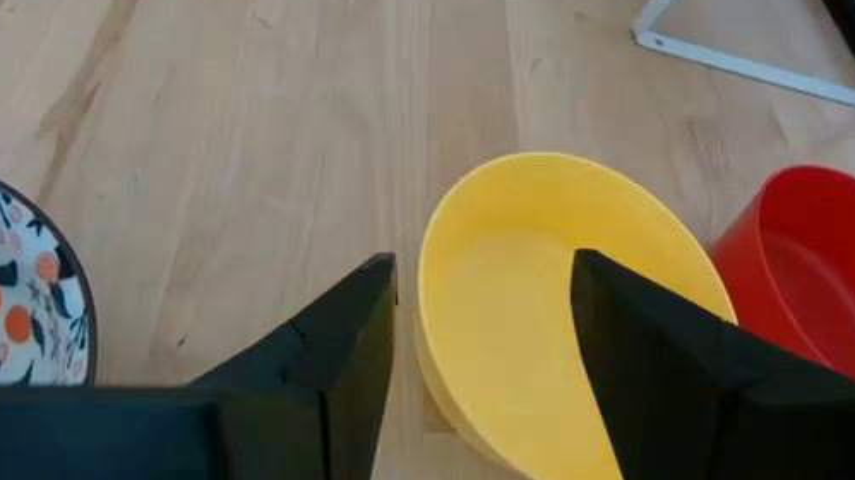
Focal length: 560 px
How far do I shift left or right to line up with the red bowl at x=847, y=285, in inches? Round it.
Right by 8 in.
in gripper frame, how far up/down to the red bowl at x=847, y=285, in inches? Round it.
Down by 4 in.
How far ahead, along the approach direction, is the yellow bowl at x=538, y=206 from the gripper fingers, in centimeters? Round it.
11 cm.
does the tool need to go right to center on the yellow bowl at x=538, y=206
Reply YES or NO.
YES.
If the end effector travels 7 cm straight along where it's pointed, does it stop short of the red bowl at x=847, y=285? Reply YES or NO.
YES.
